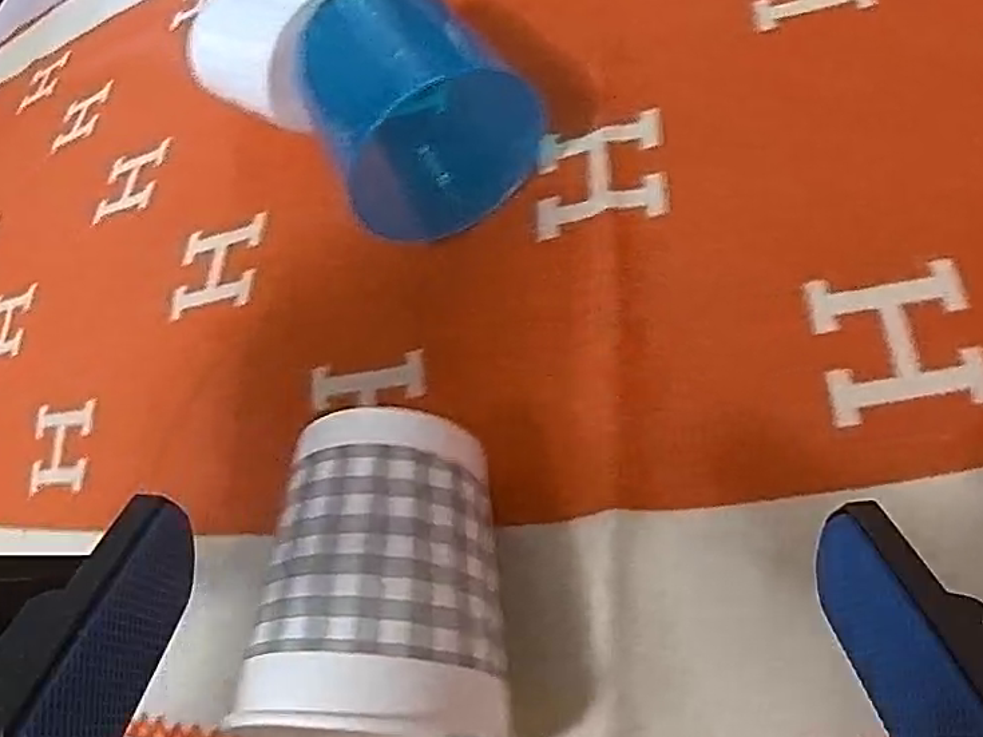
Question: With equal real widths, which would appear wider in the image: the grey-checked paper cup at column 380, row 585 or the white cup at column 238, row 38?
A: the grey-checked paper cup B: the white cup
Answer: A

Question: After mirroring the image horizontally, which of the two has the larger x coordinate, the blue plastic cup at column 419, row 118 or the white cup at column 238, row 38?
A: the white cup B: the blue plastic cup
Answer: A

Question: Which way would a fan aimed from the white cup at column 238, row 38 at the blue plastic cup at column 419, row 118 push the air, left or right as seen by the camera?
A: left B: right
Answer: B

